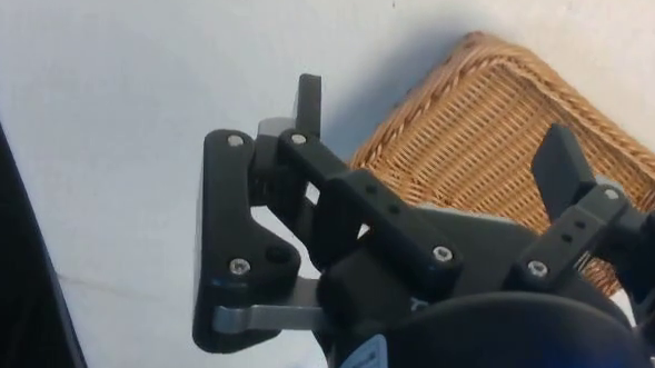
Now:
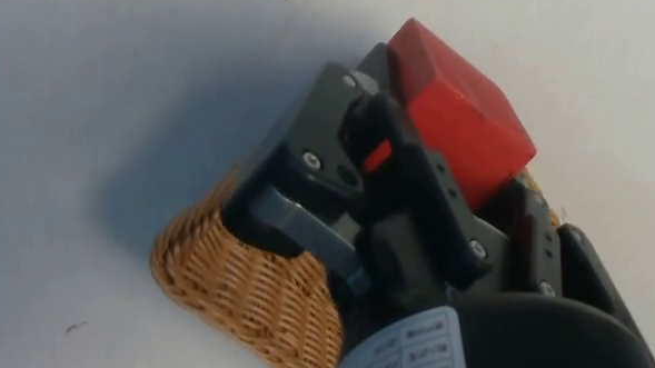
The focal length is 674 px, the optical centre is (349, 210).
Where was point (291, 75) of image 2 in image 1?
[408, 56]
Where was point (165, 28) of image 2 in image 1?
[316, 44]
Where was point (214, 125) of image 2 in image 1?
[360, 98]
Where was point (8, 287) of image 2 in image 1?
[252, 211]
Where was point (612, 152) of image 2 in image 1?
out of view
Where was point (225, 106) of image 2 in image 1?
[365, 84]
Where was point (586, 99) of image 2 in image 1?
out of view
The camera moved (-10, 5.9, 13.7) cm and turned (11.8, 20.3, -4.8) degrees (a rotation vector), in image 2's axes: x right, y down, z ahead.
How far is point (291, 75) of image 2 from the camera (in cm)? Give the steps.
Same point in image 1: (408, 56)
Lens distortion: small
With the camera's turn undone = (408, 56) rotated by (-11.8, -20.3, 4.8) degrees = (173, 192)
Shift in x = 173 - 291 = -118 px
Pixels from centre = 173 - 349 = -176 px
Depth = (focal length * move right - pixels from centre * move ahead) / shift = (674 * (-10) - (-176) * 13.7) / (-118) = (-6740 - (-2411.2)) / (-118) = -4328.8 / (-118) = 36.7 cm
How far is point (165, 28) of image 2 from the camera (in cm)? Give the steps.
Same point in image 1: (316, 44)
Lens distortion: small
With the camera's turn undone = (316, 44) rotated by (-11.8, -20.3, 4.8) degrees = (75, 167)
Shift in y = 167 - 28 = 139 px
Pixels from centre = 167 - 210 = -43 px
Depth = (focal length * move down - pixels from centre * move ahead) / shift = (674 * 5.9 - (-43) * 13.7) / 139 = (3976.6 - (-589.1)) / 139 = 4565.7 / 139 = 32.8 cm
